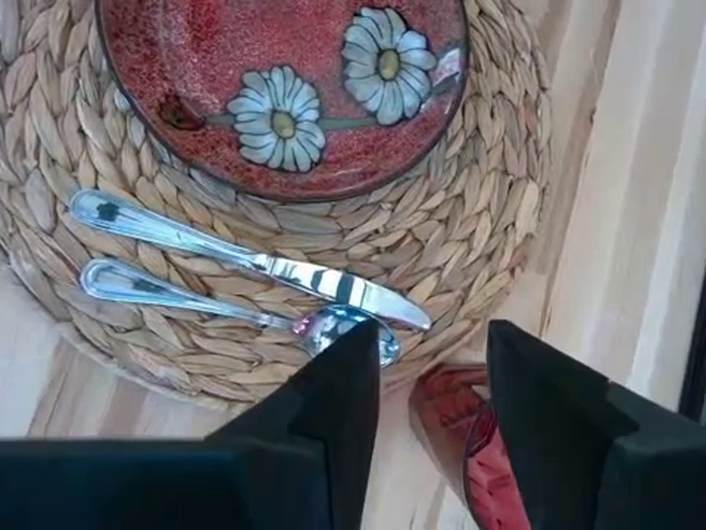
From the camera's viewpoint, the farther of the small red cup at (455, 424) and the silver knife at (247, 258) is the silver knife.
Pixel (411, 429) is at a depth of 31.1 cm.
The depth of pixel (696, 131) is 37.4 cm.
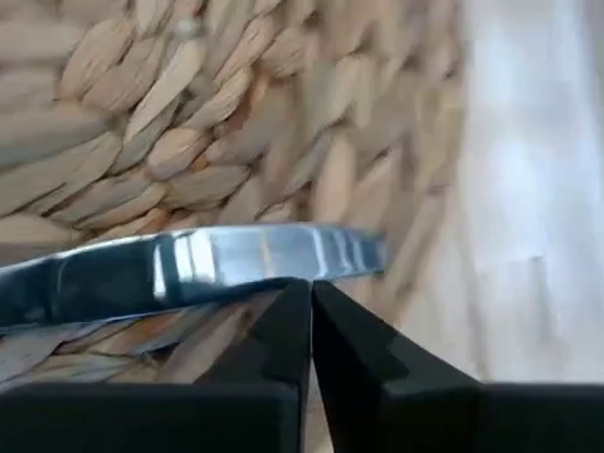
From the camera's viewpoint, the farther of pixel (409, 208) and the silver knife at (122, 283) is pixel (409, 208).
Pixel (35, 364) is at a depth of 8.9 cm.
The depth of pixel (526, 61) is 18.0 cm.
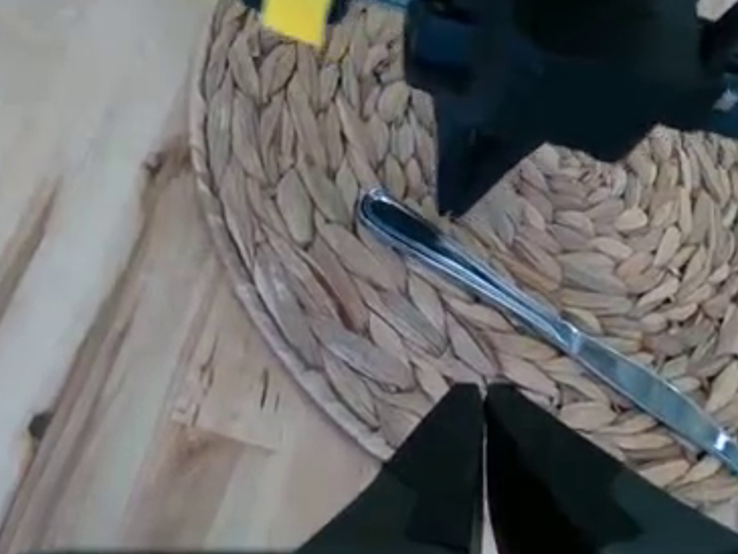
From the camera's viewpoint, the farther of the knife at (544, 328) and pixel (122, 235) is the knife at (544, 328).
Pixel (447, 409) is at a depth of 9.3 cm.
The depth of pixel (712, 288) is 32.8 cm.
